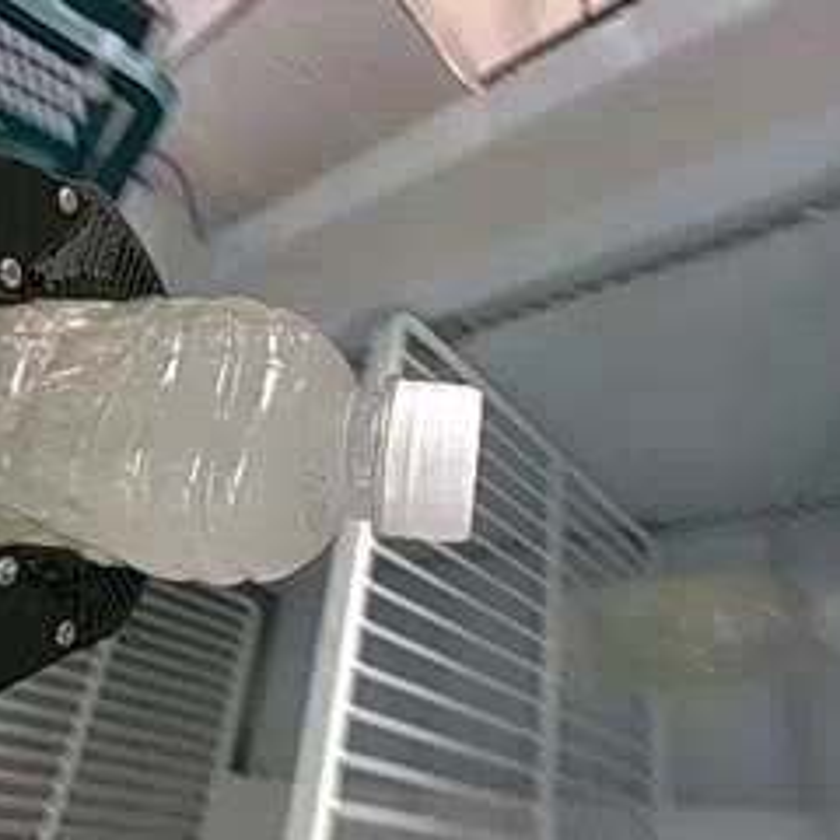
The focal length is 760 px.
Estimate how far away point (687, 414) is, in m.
0.447
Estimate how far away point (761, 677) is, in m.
0.376
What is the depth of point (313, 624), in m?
0.811
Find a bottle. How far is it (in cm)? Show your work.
Location: (159, 432)
Edges: (118, 561), (131, 302)
Apparent size = √((131 - 118)² + (561 - 302)²) = 259 px
Real size ≈ 5.0 cm
Depth = focal length × real size / apparent size = 760 × 5.0 / 259 = 14.7 cm
